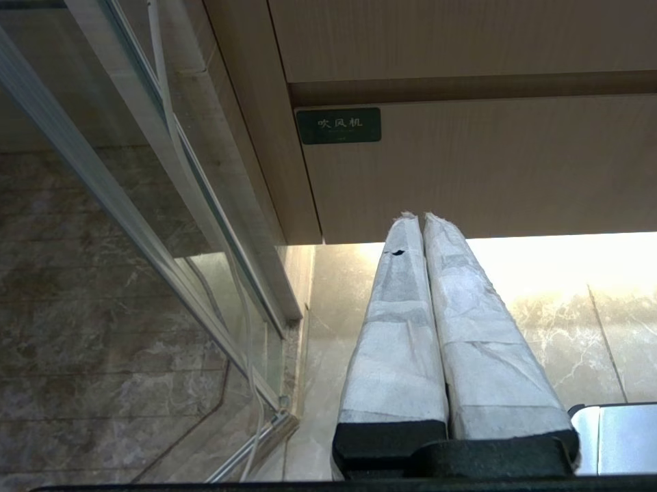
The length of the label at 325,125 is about 4 inches.
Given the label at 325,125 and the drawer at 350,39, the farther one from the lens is the label.
